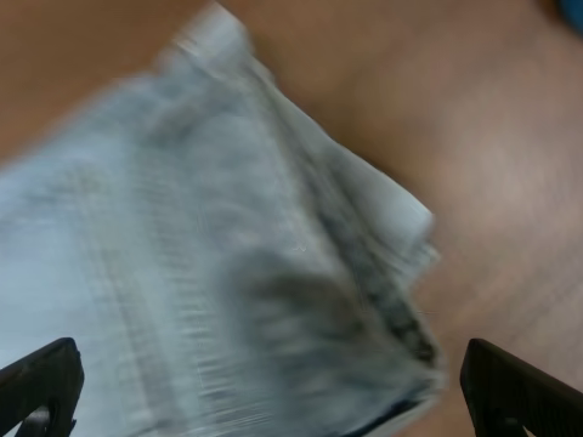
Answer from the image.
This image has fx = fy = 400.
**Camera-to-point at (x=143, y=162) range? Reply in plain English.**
The depth is 248 mm.

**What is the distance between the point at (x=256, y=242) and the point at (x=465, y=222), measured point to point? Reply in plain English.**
125 mm or so.

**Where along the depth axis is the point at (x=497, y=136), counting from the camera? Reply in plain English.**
253 mm from the camera.

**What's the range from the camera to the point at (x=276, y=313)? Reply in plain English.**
Maybe 224 mm.

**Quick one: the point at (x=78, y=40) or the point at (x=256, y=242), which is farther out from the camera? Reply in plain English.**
It's the point at (x=78, y=40).

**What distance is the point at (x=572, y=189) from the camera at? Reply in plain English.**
Its depth is about 244 mm.

